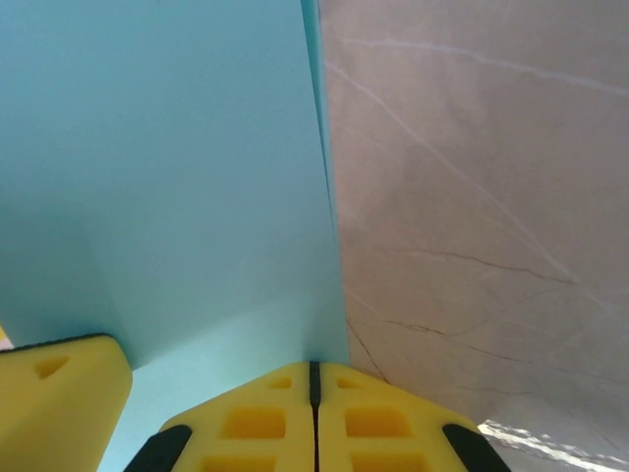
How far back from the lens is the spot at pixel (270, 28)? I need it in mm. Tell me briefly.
About 62 millimeters from the camera.
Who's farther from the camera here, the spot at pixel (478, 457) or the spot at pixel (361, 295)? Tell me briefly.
I'd go with the spot at pixel (361, 295).
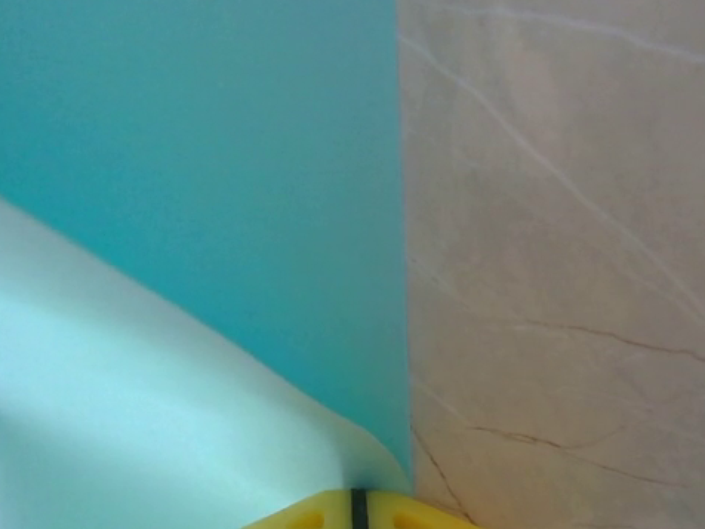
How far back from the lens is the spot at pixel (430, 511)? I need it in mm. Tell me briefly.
About 79 millimeters from the camera.
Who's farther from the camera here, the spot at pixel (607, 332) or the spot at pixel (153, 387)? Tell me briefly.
I'd go with the spot at pixel (153, 387).
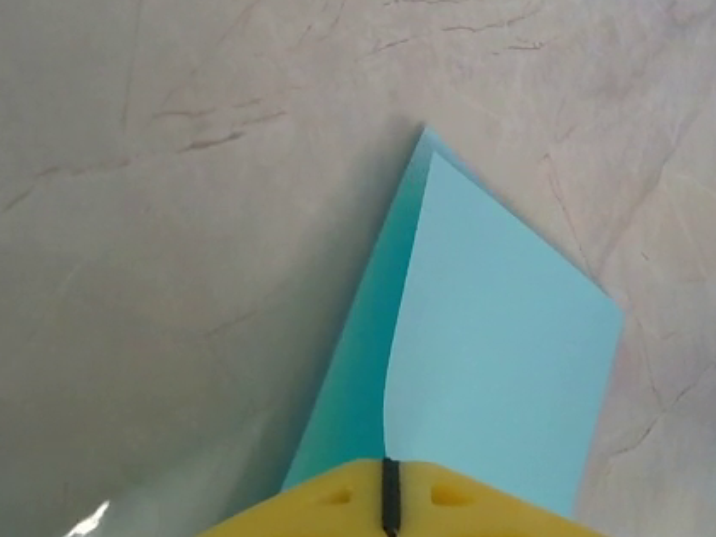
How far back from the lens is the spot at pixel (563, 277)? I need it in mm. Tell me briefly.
About 157 millimeters from the camera.
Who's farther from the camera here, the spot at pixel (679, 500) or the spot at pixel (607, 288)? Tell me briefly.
I'd go with the spot at pixel (679, 500).
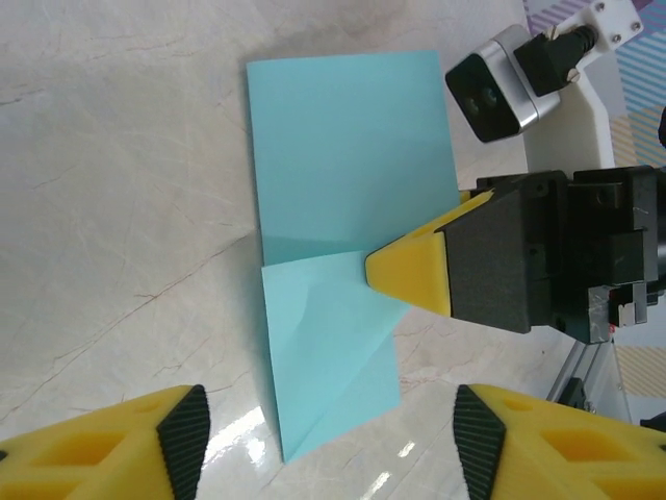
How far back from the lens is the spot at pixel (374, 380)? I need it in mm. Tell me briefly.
About 236 millimeters from the camera.
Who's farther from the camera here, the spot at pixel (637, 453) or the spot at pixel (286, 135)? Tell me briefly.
I'd go with the spot at pixel (286, 135).
